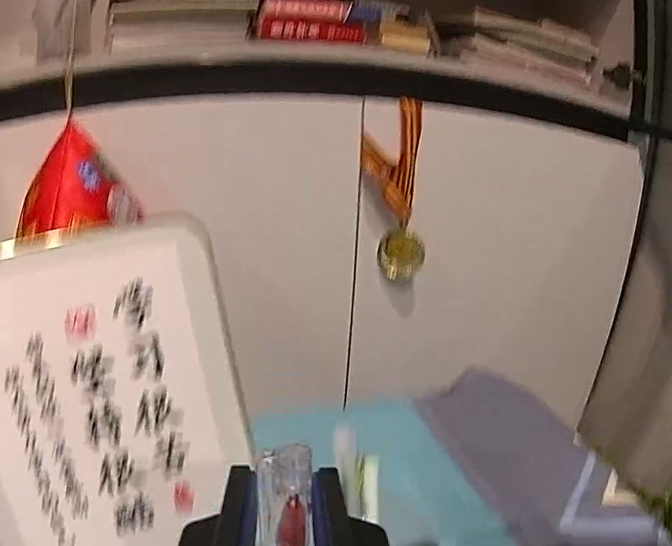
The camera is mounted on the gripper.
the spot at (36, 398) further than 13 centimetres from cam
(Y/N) Y
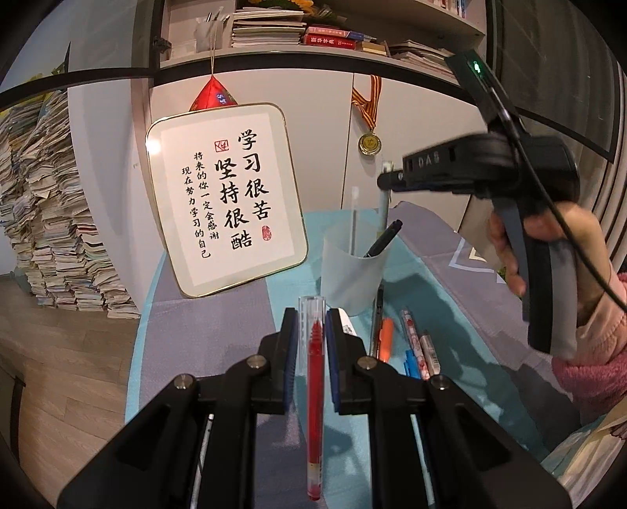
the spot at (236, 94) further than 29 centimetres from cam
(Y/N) Y
